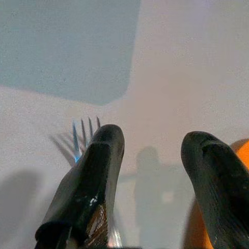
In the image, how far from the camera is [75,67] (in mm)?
224

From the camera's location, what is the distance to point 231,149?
78 millimetres

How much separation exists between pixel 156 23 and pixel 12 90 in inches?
8.98

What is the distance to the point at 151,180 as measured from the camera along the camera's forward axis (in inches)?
6.33

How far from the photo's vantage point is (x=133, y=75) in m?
0.233

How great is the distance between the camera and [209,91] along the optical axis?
0.779 feet

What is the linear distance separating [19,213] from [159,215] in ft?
0.299

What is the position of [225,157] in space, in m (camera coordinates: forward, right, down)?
(0.072, 0.036, 0.012)

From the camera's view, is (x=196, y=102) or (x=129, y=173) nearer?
(x=129, y=173)

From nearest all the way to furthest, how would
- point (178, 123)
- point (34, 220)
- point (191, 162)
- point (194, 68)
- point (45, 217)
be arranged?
point (45, 217)
point (191, 162)
point (34, 220)
point (178, 123)
point (194, 68)

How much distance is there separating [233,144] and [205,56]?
0.141m

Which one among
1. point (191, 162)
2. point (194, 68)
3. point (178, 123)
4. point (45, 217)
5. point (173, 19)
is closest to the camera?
point (45, 217)

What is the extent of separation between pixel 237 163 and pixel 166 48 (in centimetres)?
23.6

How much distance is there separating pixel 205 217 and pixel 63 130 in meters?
0.131

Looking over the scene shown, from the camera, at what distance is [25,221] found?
13.3 cm

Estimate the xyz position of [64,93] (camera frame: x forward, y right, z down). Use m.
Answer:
(0.200, -0.056, -0.029)

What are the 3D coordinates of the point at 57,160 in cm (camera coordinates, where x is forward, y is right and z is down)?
(16.0, -4.9, 2.6)

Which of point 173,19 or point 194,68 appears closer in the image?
point 194,68

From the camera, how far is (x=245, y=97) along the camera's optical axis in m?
0.242

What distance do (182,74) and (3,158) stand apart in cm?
20.0

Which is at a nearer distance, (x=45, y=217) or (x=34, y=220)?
(x=45, y=217)

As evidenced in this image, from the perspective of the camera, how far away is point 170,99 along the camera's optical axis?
0.219 metres

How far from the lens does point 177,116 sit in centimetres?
20.6
